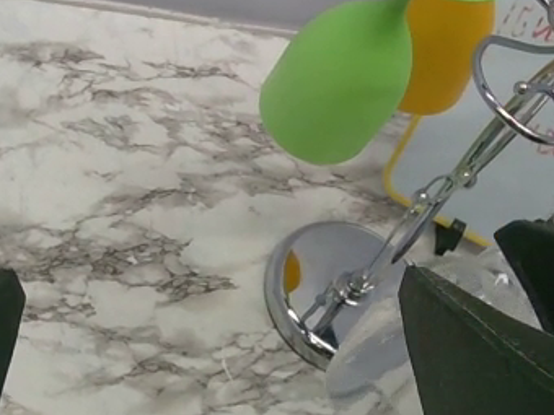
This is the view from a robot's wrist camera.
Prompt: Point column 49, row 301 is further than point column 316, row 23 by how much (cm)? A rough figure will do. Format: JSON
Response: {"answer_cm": 12}

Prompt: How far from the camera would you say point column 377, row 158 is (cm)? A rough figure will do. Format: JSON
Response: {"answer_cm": 70}

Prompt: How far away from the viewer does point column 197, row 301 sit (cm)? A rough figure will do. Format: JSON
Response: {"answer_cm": 53}

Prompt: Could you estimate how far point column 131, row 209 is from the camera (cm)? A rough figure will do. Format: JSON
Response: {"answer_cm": 56}

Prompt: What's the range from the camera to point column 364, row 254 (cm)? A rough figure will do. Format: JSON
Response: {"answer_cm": 59}

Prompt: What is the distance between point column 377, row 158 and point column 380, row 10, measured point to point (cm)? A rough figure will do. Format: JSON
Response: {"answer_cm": 36}

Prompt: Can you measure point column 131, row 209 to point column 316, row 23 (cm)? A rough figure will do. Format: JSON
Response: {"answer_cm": 26}

